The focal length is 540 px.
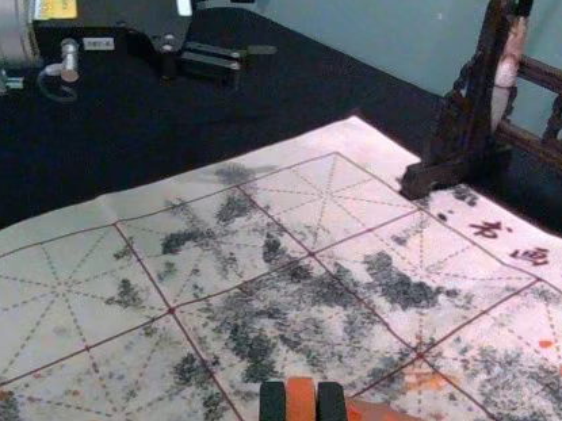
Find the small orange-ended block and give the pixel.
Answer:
(301,402)

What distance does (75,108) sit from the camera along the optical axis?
0.523 meters

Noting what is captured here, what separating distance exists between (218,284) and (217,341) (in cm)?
4.5

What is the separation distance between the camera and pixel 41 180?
418mm

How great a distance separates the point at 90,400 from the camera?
259 mm

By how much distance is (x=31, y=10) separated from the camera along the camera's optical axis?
32.2cm

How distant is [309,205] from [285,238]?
45mm

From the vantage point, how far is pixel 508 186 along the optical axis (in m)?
0.413

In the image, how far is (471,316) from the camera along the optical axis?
30.1cm

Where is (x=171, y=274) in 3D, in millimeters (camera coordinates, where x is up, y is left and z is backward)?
(-40, 69, -333)

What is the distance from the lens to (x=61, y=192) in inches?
16.01

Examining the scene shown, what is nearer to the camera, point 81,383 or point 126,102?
point 81,383

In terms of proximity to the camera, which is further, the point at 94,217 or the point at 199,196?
the point at 199,196

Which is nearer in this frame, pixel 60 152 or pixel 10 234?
pixel 10 234

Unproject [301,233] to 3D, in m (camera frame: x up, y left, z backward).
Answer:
(-0.016, -0.014, -0.368)

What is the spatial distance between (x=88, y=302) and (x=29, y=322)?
3.4cm

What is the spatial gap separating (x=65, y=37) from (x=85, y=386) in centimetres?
20.7

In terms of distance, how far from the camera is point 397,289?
1.058 feet
